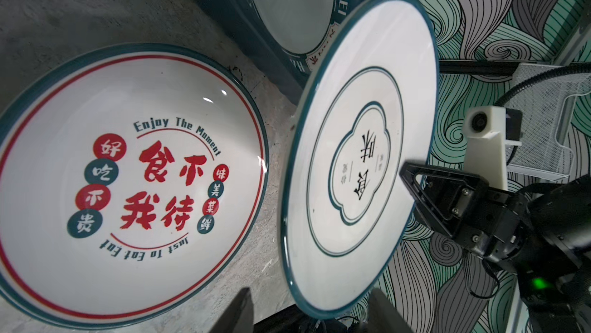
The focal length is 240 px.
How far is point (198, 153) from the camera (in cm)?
21.3
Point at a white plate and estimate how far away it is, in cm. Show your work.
Location: (120, 168)
Opposite edges: (35, 83), (200, 288)
Span in the image = √((200 − 35)² + (288 − 83)²) = 263 px
Real span ≈ 18.2 cm
Distance = focal length × real span / span in the image = 240 × 18.2 / 263 = 16.6 cm
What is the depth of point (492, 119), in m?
0.244
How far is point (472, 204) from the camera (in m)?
0.234
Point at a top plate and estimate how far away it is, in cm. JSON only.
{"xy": [369, 99], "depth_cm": 15.6}
